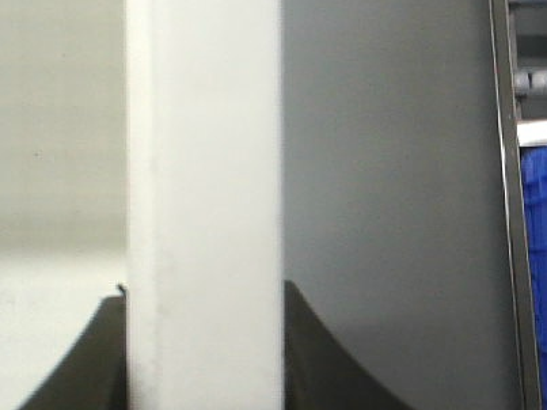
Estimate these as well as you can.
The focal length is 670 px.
The spot at 67,129 is at a depth of 311 mm.
The camera sees the spot at 266,258 at a depth of 87 mm.
Behind the spot at 220,207, at a greater camera distance, sits the spot at 33,83, by 220 mm.
From where the picture was taken, the spot at 345,363 is about 90 mm away.
From the lens, the spot at 52,35 is about 314 mm away.
Looking through the camera, the spot at 209,170 is about 84 mm away.
